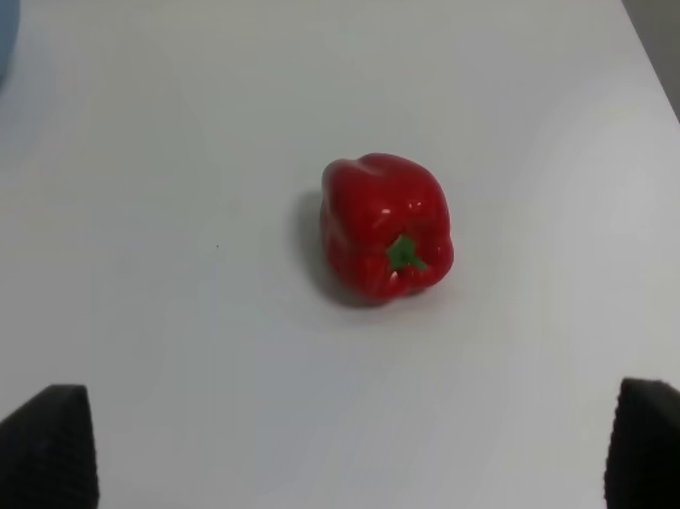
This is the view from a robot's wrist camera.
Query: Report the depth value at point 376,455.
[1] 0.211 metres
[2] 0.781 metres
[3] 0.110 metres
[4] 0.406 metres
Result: 4
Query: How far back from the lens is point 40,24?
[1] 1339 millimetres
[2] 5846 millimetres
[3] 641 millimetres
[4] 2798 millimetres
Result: 3
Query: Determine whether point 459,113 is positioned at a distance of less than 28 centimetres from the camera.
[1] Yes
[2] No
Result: 2
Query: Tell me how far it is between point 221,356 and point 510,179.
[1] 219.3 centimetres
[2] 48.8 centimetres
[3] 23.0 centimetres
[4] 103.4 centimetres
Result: 3
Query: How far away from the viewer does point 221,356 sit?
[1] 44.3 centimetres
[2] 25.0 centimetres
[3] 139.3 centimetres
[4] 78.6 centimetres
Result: 1
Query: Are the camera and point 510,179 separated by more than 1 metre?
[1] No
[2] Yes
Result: 1
